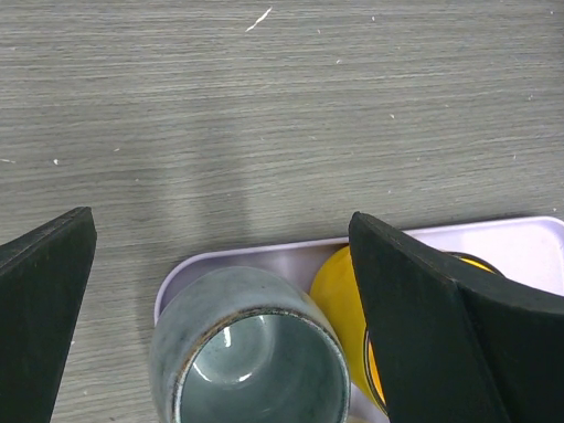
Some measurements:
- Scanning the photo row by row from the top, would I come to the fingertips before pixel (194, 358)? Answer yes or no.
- yes
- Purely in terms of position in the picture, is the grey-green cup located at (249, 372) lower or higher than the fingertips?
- lower
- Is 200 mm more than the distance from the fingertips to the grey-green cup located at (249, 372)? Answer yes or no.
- yes
